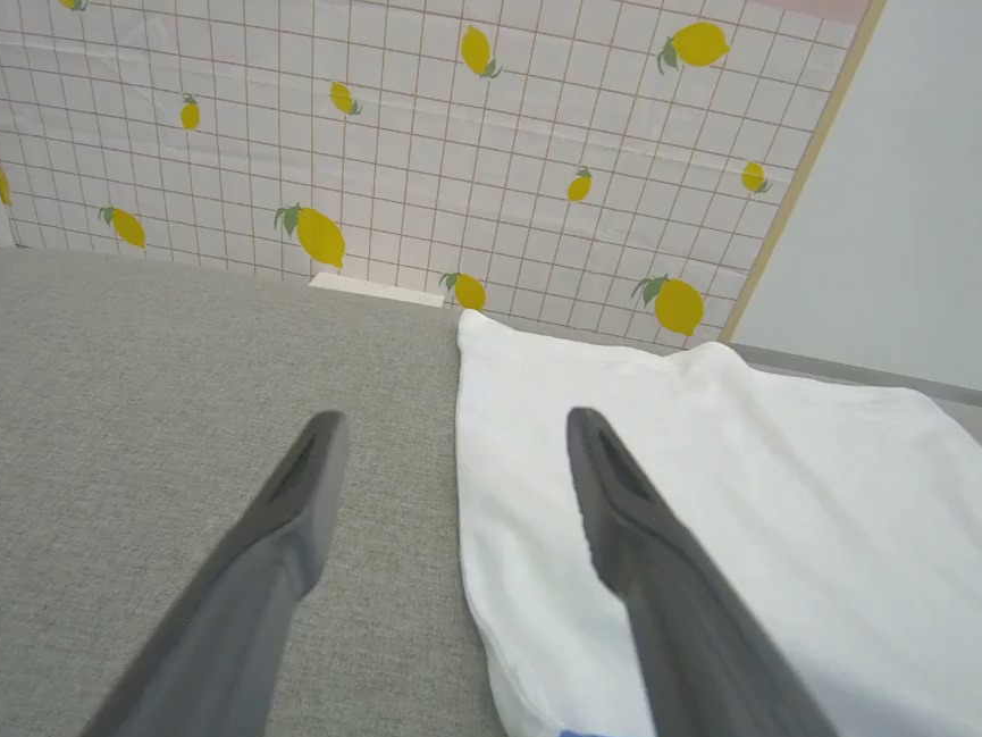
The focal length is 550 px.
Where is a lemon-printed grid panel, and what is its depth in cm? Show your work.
Location: (392, 137)
Edges: (6, 175), (795, 175)
Apparent span = 795 - 6 = 789 px
Physical span ~ 125.7 cm
Depth = focal length * physical span / apparent span = 550 * 125.7 / 789 = 87.6 cm
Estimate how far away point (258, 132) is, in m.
0.839
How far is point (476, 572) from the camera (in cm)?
20.9
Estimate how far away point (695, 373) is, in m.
0.368
